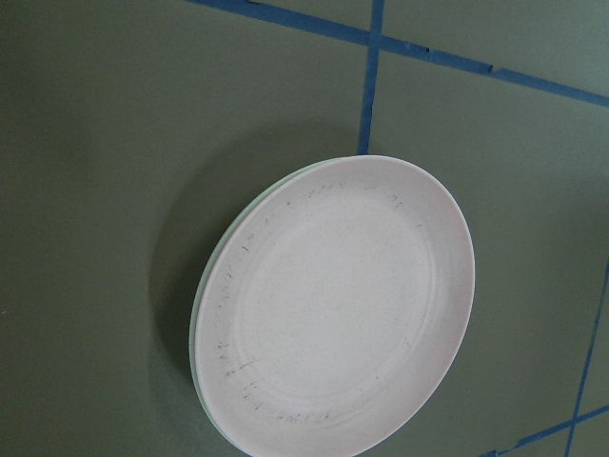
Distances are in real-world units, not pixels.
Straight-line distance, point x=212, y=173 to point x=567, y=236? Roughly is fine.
Roughly 0.41 m.

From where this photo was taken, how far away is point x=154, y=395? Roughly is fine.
Roughly 0.29 m.

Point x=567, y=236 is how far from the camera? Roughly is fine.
Roughly 0.48 m.

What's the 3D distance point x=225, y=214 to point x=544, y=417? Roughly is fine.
Roughly 0.49 m.

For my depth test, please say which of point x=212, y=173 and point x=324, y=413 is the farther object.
Point x=324, y=413.

